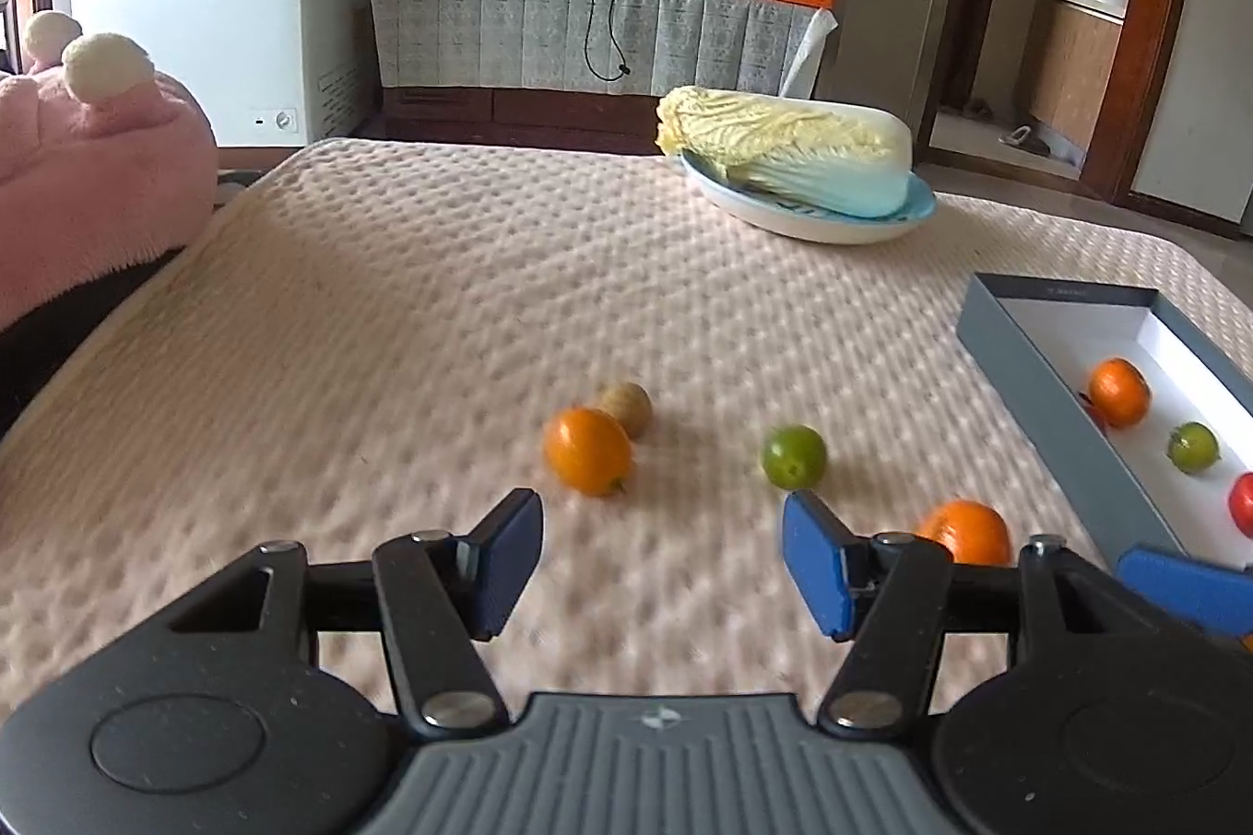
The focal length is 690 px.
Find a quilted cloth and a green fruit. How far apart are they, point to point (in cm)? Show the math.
Quilted cloth: pixel (350, 367), depth ≈ 30.3 cm
Green fruit: pixel (796, 458), depth ≈ 26.5 cm
Difference in the image plane ≈ 20.3 cm
Depth difference = 30.3 - 26.5 = 3.8 cm
Total distance = sqrt(difference in the image plane^2 + depth difference^2) = sqrt(20.3^2 + 3.8^2) = 20.7 cm
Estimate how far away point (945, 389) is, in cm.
34.6
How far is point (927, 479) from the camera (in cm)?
28.8
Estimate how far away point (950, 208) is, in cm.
57.7
